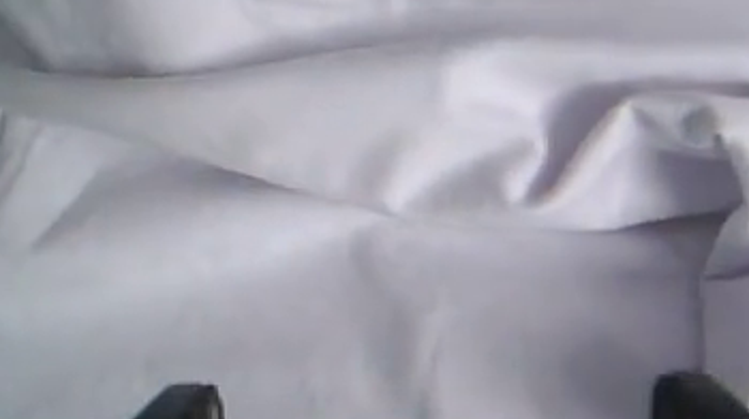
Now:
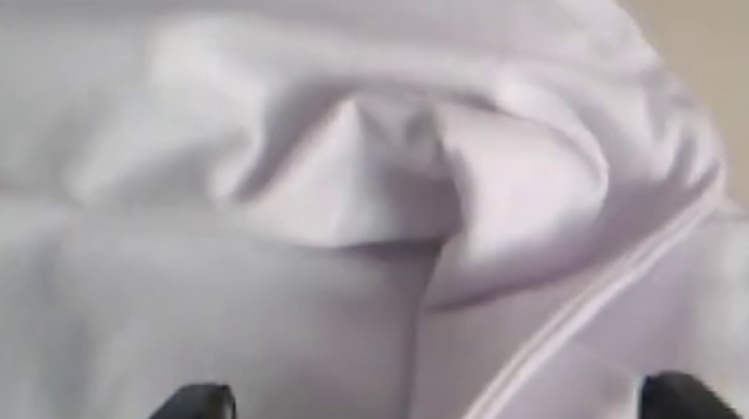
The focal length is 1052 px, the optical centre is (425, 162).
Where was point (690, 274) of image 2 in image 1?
out of view
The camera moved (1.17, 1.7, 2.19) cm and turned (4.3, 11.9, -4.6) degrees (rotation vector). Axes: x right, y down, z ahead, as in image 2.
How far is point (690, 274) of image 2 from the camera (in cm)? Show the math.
Same point in image 1: out of view, so can't triangulate
Estimated depth ≈ 24.1 cm
